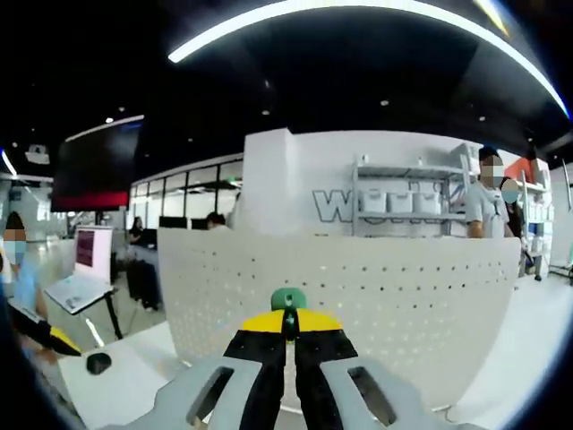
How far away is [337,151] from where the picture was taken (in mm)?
2646

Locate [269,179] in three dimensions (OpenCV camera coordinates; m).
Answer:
(-0.293, -0.616, 2.719)

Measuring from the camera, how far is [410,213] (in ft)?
5.829

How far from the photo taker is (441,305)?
0.583 ft

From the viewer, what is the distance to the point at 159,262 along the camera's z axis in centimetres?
35.5

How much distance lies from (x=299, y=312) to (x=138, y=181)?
22.721 feet

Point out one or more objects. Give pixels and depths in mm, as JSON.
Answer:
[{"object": "green hook", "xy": [289, 300], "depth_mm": 124}, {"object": "white back wall", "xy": [303, 192], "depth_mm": 2819}, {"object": "white pegboard", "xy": [358, 296], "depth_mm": 219}]

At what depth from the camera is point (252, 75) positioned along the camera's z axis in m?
1.665

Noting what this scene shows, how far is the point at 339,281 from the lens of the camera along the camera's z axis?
228mm

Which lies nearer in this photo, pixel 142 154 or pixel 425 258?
pixel 425 258

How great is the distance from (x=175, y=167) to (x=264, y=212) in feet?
11.304

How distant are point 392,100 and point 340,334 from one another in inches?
103.17

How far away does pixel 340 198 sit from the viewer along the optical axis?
2640mm

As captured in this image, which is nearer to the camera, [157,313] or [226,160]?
[157,313]

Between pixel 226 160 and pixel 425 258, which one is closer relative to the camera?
pixel 425 258

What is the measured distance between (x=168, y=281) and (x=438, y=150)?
3304 millimetres

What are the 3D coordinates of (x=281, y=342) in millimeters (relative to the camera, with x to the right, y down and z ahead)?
(-4, 52, 70)

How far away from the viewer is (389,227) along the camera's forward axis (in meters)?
2.396
